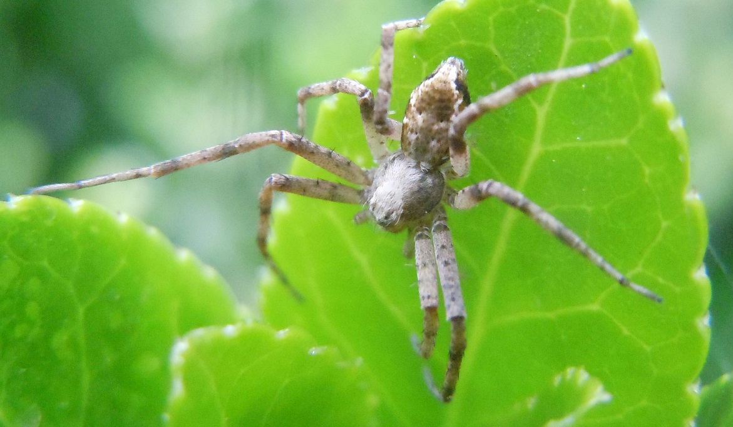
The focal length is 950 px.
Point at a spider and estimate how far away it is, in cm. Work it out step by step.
Position in the image: (403, 176)
Opposite edges: (29, 190), (658, 295)
Size in pixels = sqrt((658 - 29)^2 + (295 - 190)^2) = 638 px
Real size ≈ 2.1 cm
Depth = focal length * real size / size in pixels = 950 * 2.1 / 638 = 3.1 cm
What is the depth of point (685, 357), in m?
0.024
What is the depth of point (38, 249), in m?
0.025
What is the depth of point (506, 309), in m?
0.026
